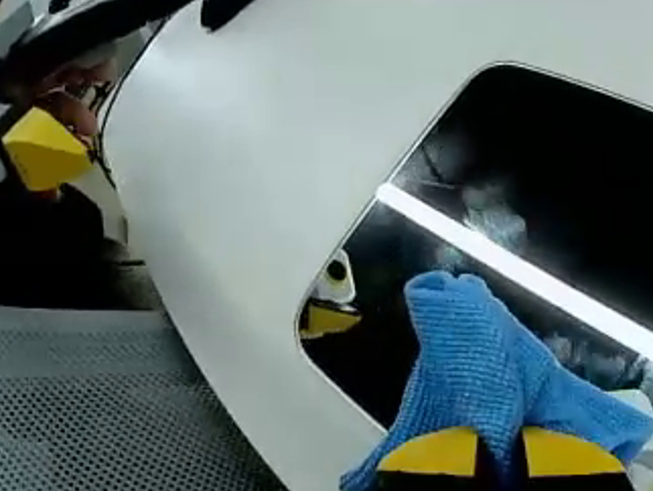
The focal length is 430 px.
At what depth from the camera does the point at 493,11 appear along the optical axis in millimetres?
203

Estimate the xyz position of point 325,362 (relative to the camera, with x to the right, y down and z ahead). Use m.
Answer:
(-0.002, 0.047, 0.171)

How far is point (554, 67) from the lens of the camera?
164 millimetres

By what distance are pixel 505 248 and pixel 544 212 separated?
0.065 ft

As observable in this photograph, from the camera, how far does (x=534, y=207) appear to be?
0.466 feet

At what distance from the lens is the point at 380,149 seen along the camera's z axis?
202 millimetres

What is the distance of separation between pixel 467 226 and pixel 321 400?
92 mm

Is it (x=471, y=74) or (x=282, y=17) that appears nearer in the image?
(x=471, y=74)

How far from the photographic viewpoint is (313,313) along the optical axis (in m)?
0.184

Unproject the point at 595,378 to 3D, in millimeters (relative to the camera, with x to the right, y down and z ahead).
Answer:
(80, 43, 108)

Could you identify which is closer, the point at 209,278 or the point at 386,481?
the point at 386,481

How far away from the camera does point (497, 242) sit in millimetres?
146

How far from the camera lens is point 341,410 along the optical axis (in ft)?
0.529

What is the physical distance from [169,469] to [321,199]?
15.9 centimetres

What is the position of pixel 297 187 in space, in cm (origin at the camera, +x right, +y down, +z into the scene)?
(-1.6, -3.0, 22.5)

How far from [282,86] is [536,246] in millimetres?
210

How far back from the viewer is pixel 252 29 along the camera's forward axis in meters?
0.366

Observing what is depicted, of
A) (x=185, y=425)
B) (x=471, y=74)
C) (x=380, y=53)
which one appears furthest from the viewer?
(x=380, y=53)

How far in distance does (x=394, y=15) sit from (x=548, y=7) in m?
0.102

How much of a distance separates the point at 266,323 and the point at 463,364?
4.81 inches

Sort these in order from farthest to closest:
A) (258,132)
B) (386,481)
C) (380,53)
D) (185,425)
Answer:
(258,132)
(380,53)
(185,425)
(386,481)

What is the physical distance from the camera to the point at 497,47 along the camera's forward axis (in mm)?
189
